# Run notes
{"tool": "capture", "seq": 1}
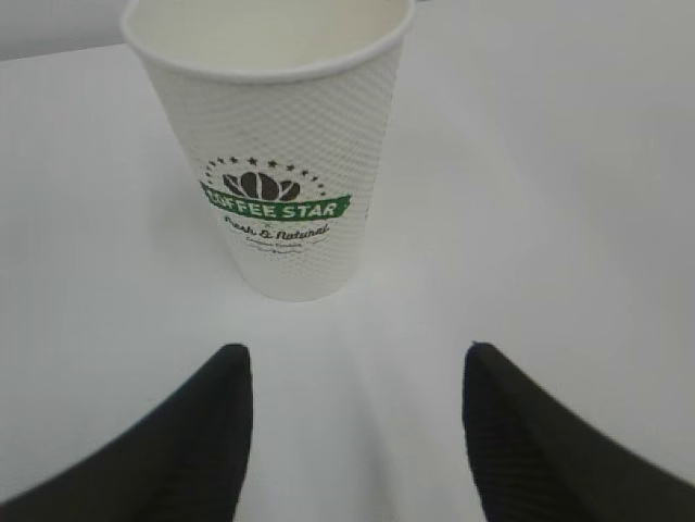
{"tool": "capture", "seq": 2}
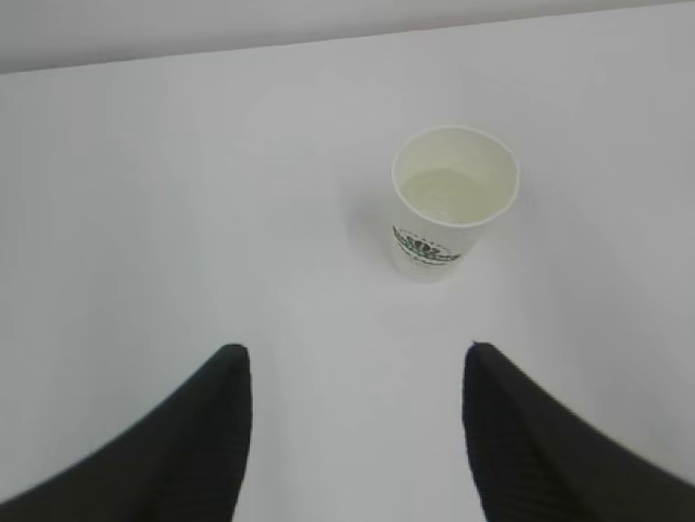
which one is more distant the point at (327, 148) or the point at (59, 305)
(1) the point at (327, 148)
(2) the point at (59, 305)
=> 1
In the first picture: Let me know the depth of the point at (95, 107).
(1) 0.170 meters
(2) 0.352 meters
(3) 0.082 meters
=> 2
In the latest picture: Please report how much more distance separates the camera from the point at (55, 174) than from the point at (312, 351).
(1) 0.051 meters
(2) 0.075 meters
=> 2
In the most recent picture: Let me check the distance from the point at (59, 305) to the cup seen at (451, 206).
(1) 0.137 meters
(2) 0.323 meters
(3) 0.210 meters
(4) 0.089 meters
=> 2
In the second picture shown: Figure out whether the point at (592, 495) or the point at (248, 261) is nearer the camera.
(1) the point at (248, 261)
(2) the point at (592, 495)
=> 2
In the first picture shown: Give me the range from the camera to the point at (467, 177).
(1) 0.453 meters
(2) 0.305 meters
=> 2
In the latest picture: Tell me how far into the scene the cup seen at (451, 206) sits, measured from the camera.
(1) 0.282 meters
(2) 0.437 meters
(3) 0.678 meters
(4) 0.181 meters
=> 2
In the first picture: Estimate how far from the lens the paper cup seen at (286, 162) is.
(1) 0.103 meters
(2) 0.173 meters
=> 2
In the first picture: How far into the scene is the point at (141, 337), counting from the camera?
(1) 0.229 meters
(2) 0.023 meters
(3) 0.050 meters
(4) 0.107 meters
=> 1
